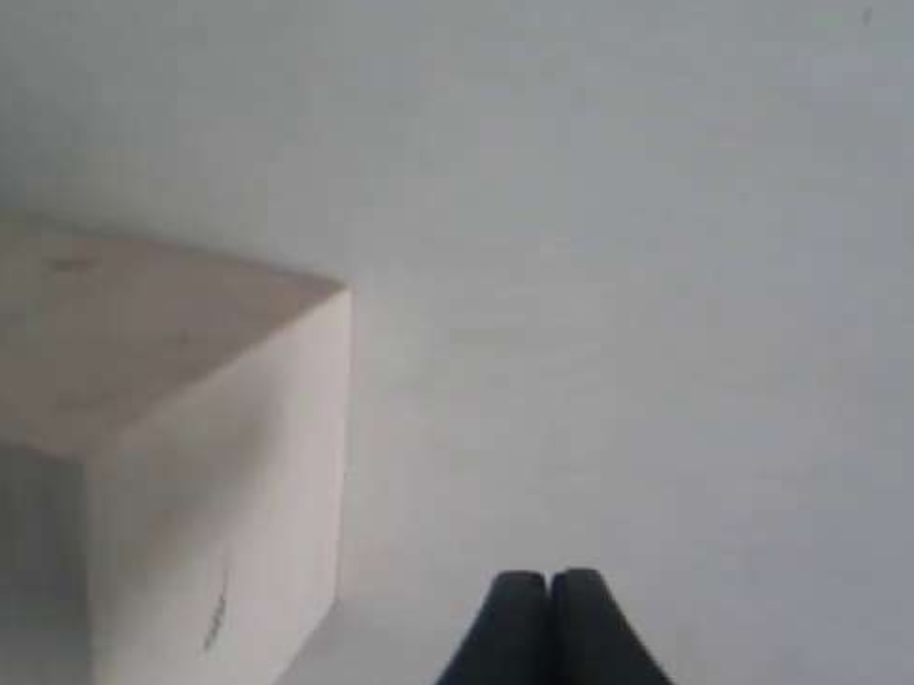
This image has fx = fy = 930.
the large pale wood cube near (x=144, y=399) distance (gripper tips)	2.6 inches.
